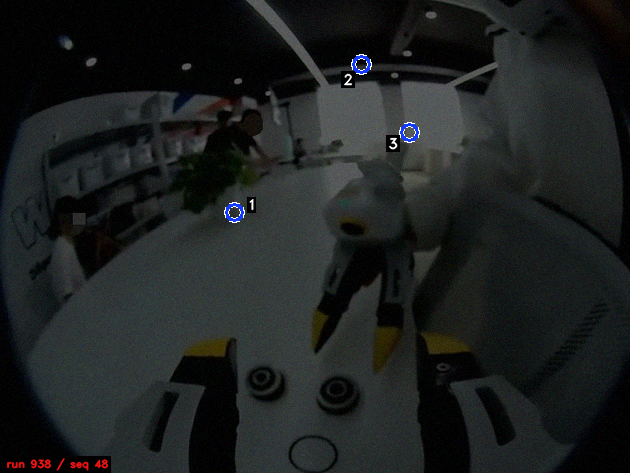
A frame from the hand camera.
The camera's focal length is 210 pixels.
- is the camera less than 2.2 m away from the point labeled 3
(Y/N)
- N
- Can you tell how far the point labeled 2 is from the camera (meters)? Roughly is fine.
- approx. 3.06 m
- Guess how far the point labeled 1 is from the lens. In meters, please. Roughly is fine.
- approx. 0.78 m
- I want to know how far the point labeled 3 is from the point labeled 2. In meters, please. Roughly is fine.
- approx. 1.95 m
